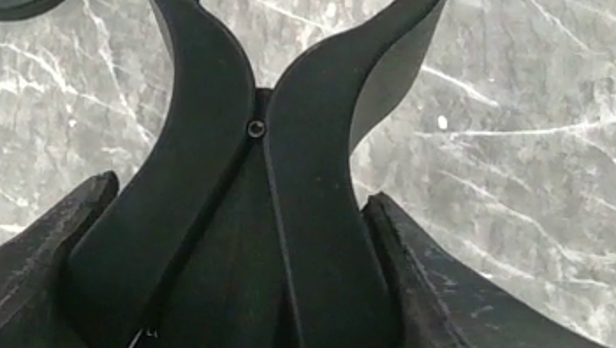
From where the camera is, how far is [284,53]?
0.463 metres

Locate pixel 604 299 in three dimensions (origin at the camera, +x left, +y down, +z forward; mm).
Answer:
(-154, 65, 406)

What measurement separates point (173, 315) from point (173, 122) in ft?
0.092

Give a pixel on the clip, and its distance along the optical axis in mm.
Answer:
(238, 162), 112 mm

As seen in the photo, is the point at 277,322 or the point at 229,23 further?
the point at 229,23

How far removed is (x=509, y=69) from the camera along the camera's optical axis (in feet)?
1.449

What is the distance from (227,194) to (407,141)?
33.6 centimetres

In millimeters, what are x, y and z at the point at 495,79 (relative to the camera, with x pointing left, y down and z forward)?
(-108, -55, 441)

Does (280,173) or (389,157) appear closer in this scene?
(280,173)

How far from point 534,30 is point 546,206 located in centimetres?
10.4

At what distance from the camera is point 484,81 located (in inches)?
17.39

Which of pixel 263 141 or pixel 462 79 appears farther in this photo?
pixel 462 79

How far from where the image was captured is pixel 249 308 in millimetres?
109

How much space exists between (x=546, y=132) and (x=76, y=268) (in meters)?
0.365

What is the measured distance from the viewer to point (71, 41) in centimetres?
48.6

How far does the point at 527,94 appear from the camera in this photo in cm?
43.7

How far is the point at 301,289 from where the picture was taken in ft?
0.346

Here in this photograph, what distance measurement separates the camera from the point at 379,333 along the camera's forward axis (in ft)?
0.346
